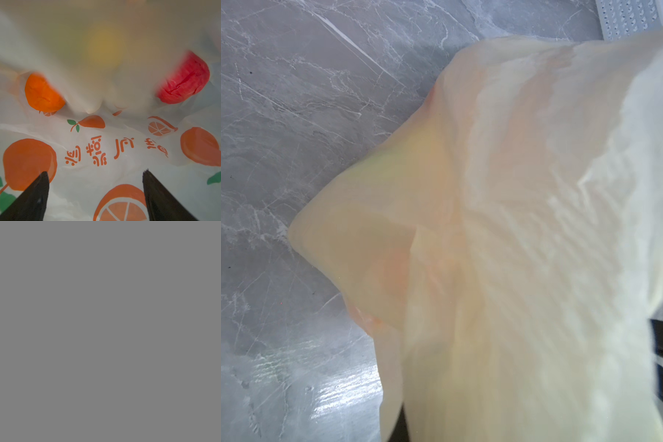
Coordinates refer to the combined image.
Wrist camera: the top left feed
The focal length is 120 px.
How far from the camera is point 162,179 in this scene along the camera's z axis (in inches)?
9.18

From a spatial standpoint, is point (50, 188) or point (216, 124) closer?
point (50, 188)

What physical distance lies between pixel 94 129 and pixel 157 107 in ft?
0.388

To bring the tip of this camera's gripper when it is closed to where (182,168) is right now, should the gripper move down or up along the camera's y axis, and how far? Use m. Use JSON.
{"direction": "down", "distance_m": 0.045}

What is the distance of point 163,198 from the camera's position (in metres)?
0.072

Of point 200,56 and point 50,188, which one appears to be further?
point 200,56

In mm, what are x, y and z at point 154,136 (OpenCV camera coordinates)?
(75, 43, 232)

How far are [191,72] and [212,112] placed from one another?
89 millimetres

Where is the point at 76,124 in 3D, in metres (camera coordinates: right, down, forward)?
(-0.066, 0.024, 0.231)

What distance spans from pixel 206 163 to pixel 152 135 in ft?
0.308

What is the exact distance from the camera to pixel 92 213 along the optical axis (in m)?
0.201

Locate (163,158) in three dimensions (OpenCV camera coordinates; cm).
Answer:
(8.9, 7.9, 23.2)

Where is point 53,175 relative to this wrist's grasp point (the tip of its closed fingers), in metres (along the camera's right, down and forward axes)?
(-0.088, 0.057, 0.113)

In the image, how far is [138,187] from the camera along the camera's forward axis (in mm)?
215

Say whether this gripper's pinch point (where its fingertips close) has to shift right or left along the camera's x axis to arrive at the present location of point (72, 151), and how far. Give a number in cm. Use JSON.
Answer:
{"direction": "left", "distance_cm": 5.8}

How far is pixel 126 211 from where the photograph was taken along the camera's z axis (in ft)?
0.672

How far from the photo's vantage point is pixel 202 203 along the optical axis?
23.2cm

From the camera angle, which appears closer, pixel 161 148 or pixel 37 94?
pixel 37 94

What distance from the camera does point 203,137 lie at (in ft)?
0.753

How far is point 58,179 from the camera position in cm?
20.7

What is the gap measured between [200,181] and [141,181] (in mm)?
98

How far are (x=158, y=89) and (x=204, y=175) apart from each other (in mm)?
155

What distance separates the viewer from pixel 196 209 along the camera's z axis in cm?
23.3

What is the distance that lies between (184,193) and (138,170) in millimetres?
86

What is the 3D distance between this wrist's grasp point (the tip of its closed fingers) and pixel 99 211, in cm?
15.0
